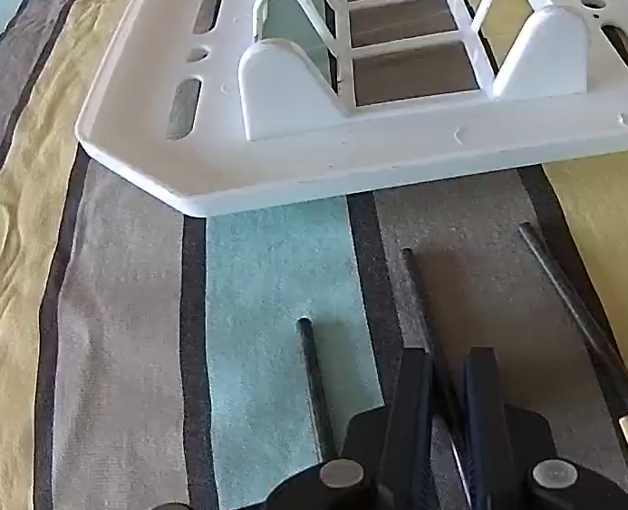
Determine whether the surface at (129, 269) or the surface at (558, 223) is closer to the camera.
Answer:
the surface at (558, 223)
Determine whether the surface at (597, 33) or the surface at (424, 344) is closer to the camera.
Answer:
the surface at (424, 344)
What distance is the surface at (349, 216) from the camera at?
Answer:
~160 mm
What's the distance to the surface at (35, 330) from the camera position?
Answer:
~164 mm
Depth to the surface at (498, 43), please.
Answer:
~170 mm
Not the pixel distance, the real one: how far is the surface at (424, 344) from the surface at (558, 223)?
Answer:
~52 mm
